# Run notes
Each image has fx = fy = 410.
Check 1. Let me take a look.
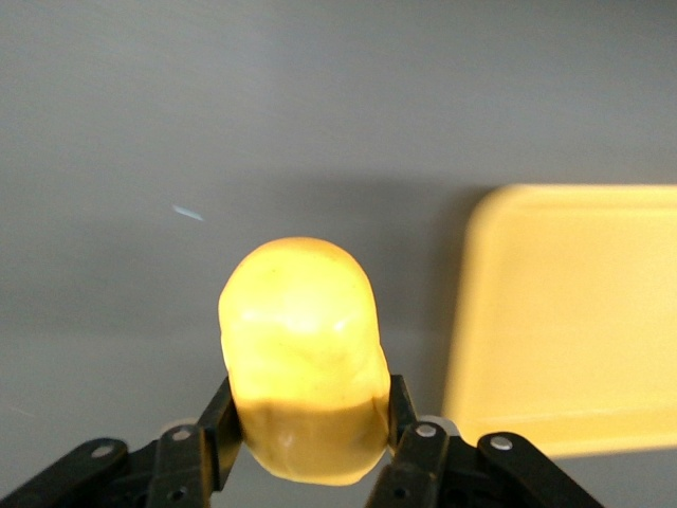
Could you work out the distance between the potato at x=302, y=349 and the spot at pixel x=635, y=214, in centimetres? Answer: 34.0 cm
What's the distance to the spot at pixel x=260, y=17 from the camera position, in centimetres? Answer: 25.9 cm
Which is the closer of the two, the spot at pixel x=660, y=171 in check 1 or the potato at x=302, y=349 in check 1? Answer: the potato at x=302, y=349 in check 1
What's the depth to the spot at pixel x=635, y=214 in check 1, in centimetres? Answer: 33.8 cm
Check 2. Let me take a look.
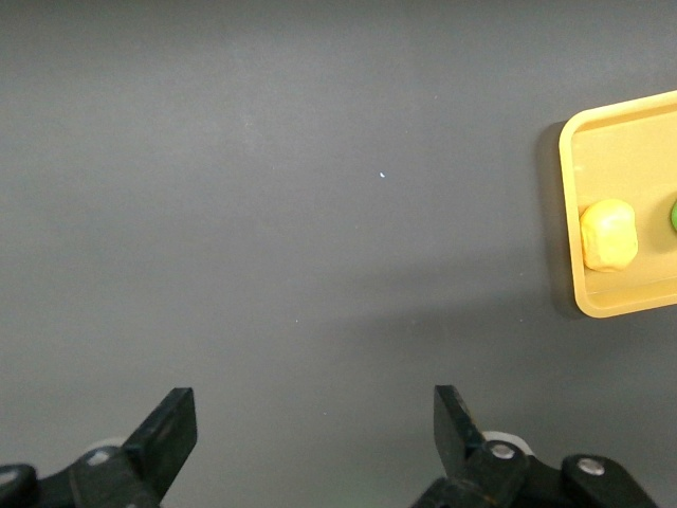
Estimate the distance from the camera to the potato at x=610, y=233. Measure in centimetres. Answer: 48.6 cm
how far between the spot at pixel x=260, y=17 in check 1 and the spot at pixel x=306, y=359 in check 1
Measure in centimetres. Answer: 23.2 cm
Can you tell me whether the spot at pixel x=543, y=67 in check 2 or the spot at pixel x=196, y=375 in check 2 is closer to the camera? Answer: the spot at pixel x=543, y=67 in check 2
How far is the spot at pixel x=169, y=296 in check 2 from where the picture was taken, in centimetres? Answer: 54.8 cm
